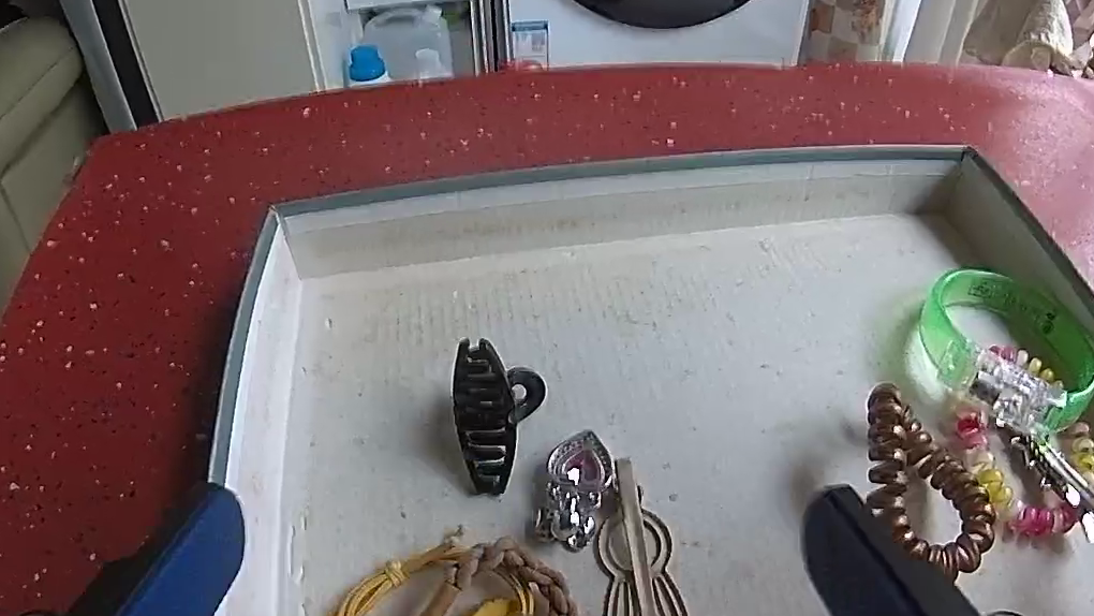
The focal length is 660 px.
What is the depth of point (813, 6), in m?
1.160
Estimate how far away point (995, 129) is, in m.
0.318
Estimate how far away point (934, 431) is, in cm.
18.3
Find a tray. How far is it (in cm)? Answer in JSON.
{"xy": [259, 381], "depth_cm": 18.7}
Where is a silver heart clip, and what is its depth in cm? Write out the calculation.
Pixel: (575, 499)
Edge pixels: (544, 478), (607, 500)
Size in pixels = √((607 − 544)² + (500 − 478)²) = 67 px
Actual size ≈ 1.8 cm
Distance = focal length × actual size / size in pixels = 660 × 1.8 / 67 = 17.7 cm
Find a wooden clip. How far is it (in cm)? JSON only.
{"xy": [639, 585], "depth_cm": 15.8}
